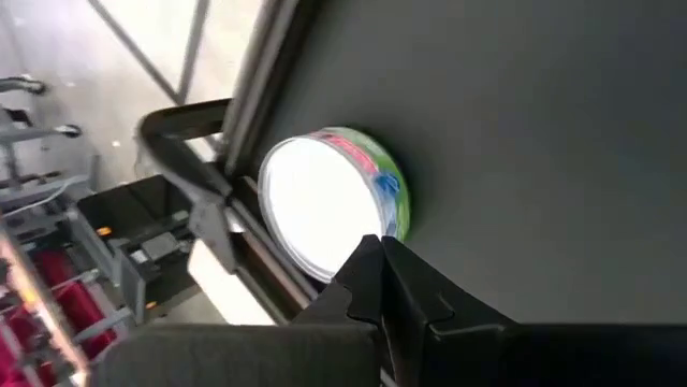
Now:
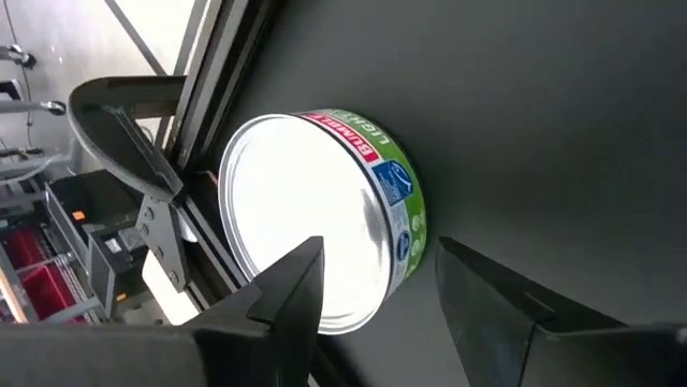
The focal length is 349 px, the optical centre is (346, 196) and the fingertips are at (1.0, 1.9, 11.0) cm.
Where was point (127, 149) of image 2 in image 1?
[184, 165]
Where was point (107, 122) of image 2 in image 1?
[166, 144]
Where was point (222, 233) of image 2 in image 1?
[264, 224]
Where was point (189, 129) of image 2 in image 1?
[233, 144]
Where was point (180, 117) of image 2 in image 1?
[226, 137]
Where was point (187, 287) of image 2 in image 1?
[236, 270]
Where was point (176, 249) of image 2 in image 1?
[226, 240]
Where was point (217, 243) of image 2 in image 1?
[261, 232]
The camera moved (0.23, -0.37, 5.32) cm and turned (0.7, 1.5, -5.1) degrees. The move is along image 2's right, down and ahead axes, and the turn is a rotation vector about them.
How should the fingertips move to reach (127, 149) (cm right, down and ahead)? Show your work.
Same point in image 1: (184, 165)
Lens distortion: small
With the camera's turn undone = (184, 165) rotated by (-0.7, -1.5, 5.1) degrees = (176, 154)
Shift in x = 176 − 127 = 49 px
Pixels from centre = 176 − 346 = -170 px
Depth = (focal length × move right − pixels from centre × move ahead) ÷ shift = (349 × 0.23 − (-170) × 5.32) ÷ 49 = (80.27 − (-904.4)) ÷ 49 = 984.67 ÷ 49 = 20.1 cm
Right of the camera = (x − centre x) × depth ÷ focal length = (127 − 346) × 20.1 ÷ 349 = -12.6 cm
Down from the camera = (y − centre y) × depth ÷ focal length = (149 − 196) × 20.1 ÷ 349 = -2.7 cm
From the fingertips = (right, down, depth) − fingertips = (-12.6, -2.7, 20.1) − (1.0, 1.9, 11.0) = (-13.6, -4.6, 9.1) cm
Is that point where the fingertips would close? no
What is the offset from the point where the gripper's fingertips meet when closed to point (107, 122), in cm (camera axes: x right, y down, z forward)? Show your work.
Same point in image 1: (166, 144)
Lens distortion: small
With the camera's turn undone = (166, 144) rotated by (-0.7, -1.5, 5.1) degrees = (160, 131)
Shift in x = 160 − 107 = 53 px
Pixels from centre = 160 − 346 = -186 px
Depth = (focal length × move right − pixels from centre × move ahead) ÷ shift = (349 × 0.23 − (-186) × 5.32) ÷ 53 = (80.27 − (-989.52)) ÷ 53 = 1069.79 ÷ 53 = 20.2 cm
Right of the camera ≈ -14.0 cm
Down from the camera ≈ -4.4 cm
From the fingertips = (right, down, depth) − fingertips = (-14.0, -4.4, 20.2) − (1.0, 1.9, 11.0) = (-15.0, -6.3, 9.2) cm
Is that point where the fingertips would close? no
